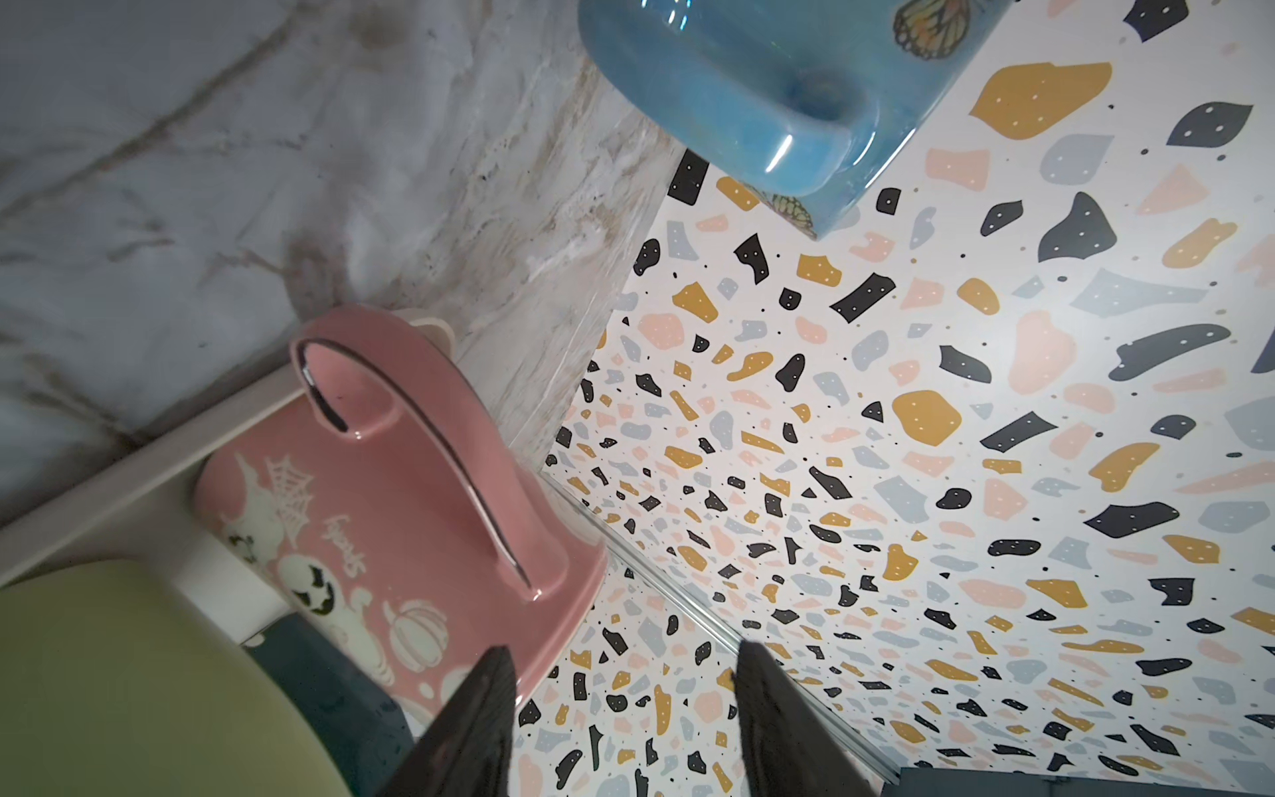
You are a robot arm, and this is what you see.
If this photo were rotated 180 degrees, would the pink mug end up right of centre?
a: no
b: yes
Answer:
b: yes
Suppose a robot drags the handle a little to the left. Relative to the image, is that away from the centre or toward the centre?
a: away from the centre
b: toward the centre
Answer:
a: away from the centre
